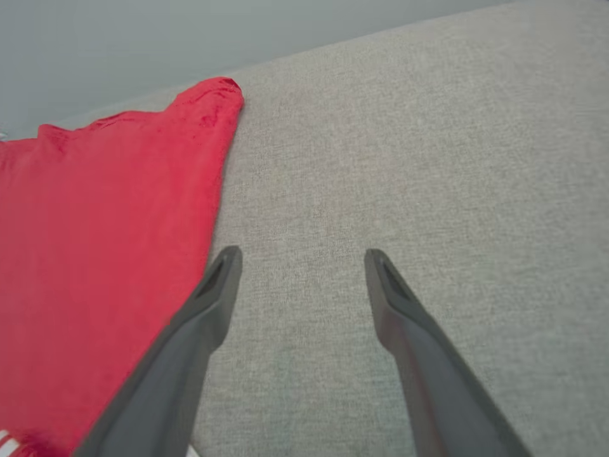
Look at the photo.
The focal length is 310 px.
The additional distance from the camera to the spot at (497, 111), beyond the spot at (81, 361), is 4.1 centimeters.
The z-distance from the camera to the garment at (63, 240) is 23.8 centimeters.
In the real scene, the garment at (63, 240) and the spot at (371, 167) are separated by 24.6 centimeters, point to point.
Checking the spot at (378, 153) against the spot at (95, 169), the one with less depth is the spot at (378, 153).
